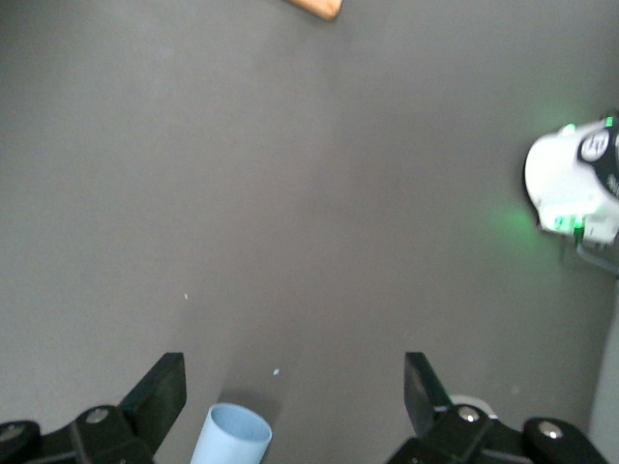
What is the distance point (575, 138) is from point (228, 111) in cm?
53.3

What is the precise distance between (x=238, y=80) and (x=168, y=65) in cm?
8.9

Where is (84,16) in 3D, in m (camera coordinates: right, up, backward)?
(-0.276, 0.263, -0.450)

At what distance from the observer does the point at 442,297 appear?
56.7cm

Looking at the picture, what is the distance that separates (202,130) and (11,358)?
337mm

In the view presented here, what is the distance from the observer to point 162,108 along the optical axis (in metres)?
0.469

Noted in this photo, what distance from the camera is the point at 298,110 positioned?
1.709 feet

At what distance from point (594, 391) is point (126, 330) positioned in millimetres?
754

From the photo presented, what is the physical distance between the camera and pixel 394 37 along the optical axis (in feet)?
1.885

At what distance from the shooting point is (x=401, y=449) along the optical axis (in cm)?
8.4

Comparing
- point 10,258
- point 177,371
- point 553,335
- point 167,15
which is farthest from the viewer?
point 553,335

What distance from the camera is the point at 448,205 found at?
1.907 feet

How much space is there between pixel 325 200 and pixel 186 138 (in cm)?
20.0

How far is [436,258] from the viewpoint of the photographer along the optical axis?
1.864ft

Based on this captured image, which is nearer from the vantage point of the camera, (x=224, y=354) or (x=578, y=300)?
(x=224, y=354)

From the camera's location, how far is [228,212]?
484mm

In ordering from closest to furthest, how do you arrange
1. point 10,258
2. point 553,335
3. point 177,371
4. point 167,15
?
point 177,371 → point 10,258 → point 167,15 → point 553,335

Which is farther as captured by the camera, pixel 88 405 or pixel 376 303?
pixel 376 303

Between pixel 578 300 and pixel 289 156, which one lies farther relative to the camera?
pixel 578 300

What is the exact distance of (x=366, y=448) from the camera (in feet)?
1.687

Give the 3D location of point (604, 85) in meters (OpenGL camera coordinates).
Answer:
(0.549, 0.279, -0.699)

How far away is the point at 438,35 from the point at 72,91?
53.6cm

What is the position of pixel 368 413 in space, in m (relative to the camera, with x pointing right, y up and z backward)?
(0.079, -0.251, -0.519)
